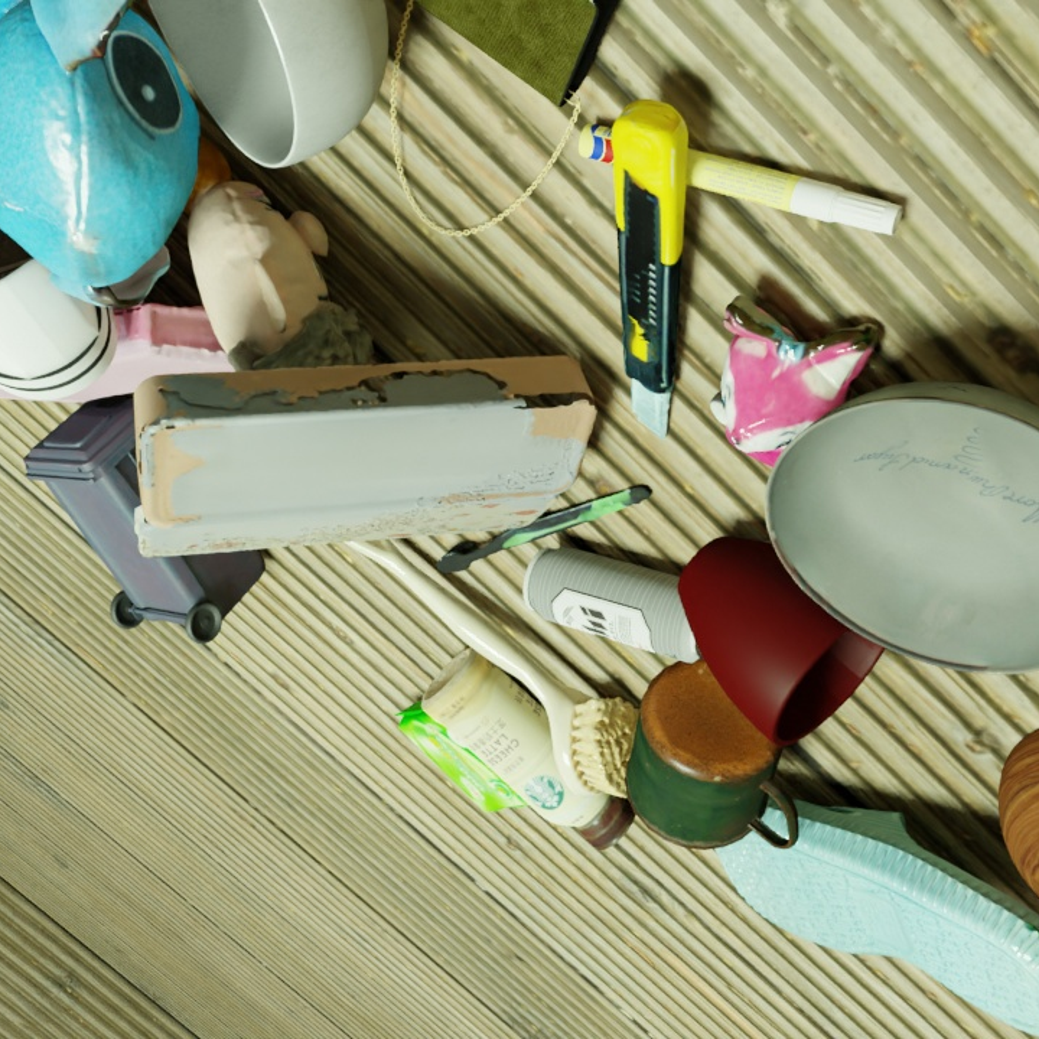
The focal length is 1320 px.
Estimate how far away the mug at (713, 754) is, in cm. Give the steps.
Opposite edges: (701, 661), (701, 848)
Actual span parallel to the image plane ≈ 10.6 cm
Span in pixels = 848 − 661 = 187 px
Distance from the camera = focal length × actual span ÷ span in pixels = 1320 × 10.6 ÷ 187 = 74.8 cm
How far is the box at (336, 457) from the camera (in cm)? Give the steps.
Opposite edges: (137, 465), (589, 439)
Actual span parallel to the image plane ≈ 22.6 cm
Span in pixels = √((589 − 137)² + (465 − 439)²) = 453 px
Distance from the camera = focal length × actual span ÷ span in pixels = 1320 × 22.6 ÷ 453 = 65.9 cm
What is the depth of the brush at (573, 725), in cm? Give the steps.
Opposite edges: (348, 547), (633, 738)
Actual span parallel to the image plane ≈ 21.8 cm
Span in pixels = √((633 − 348)² + (738 − 547)²) = 343 px
Distance from the camera = focal length × actual span ÷ span in pixels = 1320 × 21.8 ÷ 343 = 83.9 cm
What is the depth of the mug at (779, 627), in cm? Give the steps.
Opposite edges: (685, 565), (839, 707)
Actual span parallel to the image plane ≈ 10.4 cm
Span in pixels = √((839 − 685)² + (707 − 565)²) = 209 px
Distance from the camera = focal length × actual span ÷ span in pixels = 1320 × 10.4 ÷ 209 = 65.7 cm
